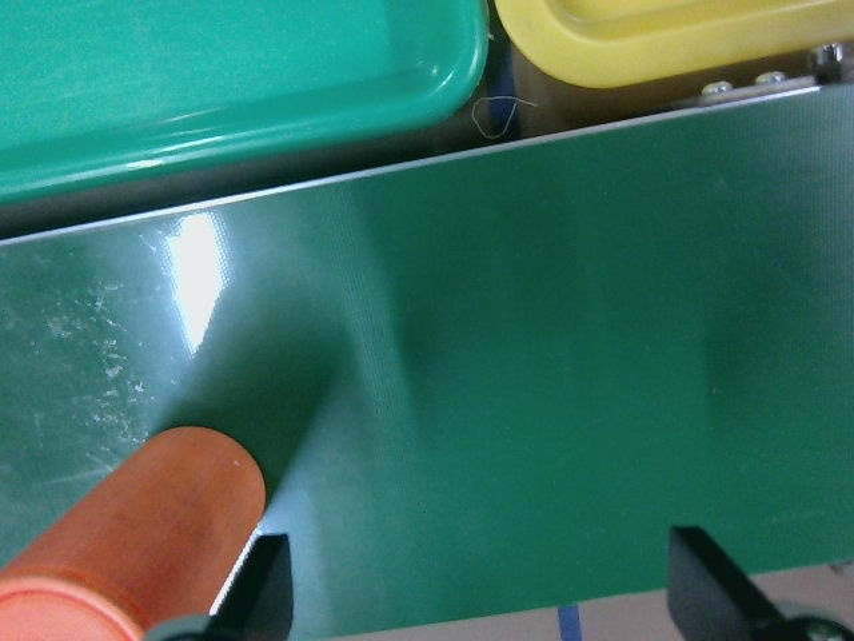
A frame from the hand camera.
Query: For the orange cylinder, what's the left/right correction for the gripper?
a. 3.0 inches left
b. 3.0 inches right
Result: a. 3.0 inches left
